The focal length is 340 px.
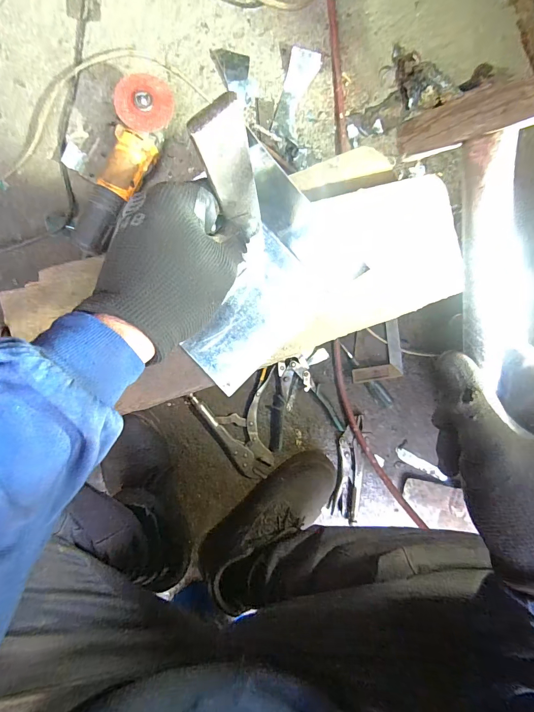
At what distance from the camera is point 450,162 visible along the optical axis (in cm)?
68.9

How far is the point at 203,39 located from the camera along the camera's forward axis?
2.058ft

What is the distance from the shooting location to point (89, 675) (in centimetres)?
27.5

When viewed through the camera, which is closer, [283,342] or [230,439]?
[283,342]

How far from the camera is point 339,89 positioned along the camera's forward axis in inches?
25.38

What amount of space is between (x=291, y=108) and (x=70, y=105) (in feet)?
1.285

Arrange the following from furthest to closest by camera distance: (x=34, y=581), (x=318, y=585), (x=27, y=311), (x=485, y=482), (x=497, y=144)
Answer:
(x=318, y=585) → (x=27, y=311) → (x=34, y=581) → (x=485, y=482) → (x=497, y=144)

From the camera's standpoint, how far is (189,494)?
65.4 cm

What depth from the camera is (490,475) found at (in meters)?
0.205

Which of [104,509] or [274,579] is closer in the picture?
[104,509]

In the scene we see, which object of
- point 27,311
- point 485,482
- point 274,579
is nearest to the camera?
point 485,482

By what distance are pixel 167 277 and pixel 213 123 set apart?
8.9cm

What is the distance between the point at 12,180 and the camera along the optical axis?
596mm

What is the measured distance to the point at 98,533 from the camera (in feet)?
1.153

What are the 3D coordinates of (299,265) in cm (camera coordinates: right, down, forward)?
(3.6, -9.8, 37.5)

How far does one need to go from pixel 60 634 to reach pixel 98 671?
0.052 meters

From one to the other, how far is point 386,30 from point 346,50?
92 millimetres

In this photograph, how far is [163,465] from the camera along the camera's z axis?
56.4 centimetres

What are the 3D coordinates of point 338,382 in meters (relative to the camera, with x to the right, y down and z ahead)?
(0.141, 0.051, 0.678)

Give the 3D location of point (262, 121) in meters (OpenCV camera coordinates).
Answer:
(-0.008, -0.437, 0.642)

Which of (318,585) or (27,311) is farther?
(318,585)

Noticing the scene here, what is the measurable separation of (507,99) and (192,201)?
179 mm

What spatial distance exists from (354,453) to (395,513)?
168 millimetres
